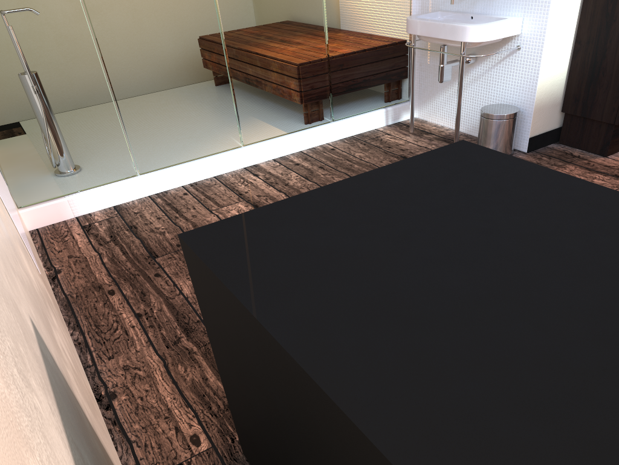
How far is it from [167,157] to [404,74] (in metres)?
1.80

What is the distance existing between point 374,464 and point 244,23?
293 centimetres

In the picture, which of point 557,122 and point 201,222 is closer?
point 201,222

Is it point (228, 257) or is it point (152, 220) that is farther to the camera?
point (152, 220)

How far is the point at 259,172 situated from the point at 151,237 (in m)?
0.91

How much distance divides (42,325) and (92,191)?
6.60 feet

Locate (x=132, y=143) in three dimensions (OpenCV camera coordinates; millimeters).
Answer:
(-1005, -627, 3035)

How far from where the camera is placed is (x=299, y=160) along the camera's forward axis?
138 inches

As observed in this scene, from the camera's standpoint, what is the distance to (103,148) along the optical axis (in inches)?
117

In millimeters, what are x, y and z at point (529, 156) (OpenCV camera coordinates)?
(1329, -588, 3240)

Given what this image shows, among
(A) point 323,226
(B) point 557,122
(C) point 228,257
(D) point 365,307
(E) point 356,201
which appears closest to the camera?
(D) point 365,307

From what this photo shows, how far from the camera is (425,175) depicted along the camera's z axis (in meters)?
1.24

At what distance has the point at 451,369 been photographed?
2.35ft

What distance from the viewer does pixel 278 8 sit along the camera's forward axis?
315 centimetres

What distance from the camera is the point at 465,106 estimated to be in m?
3.58

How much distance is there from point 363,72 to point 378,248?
2945 millimetres

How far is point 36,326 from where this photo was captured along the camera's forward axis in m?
1.05

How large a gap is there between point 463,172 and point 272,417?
69 centimetres

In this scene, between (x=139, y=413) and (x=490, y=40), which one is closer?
(x=139, y=413)

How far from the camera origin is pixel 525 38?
3.02 meters

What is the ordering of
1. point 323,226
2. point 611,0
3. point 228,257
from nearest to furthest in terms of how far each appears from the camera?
point 228,257 < point 323,226 < point 611,0

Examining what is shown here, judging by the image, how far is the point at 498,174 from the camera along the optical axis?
122 centimetres

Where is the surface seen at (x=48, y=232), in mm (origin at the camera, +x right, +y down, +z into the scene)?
(-1415, -114, 2898)
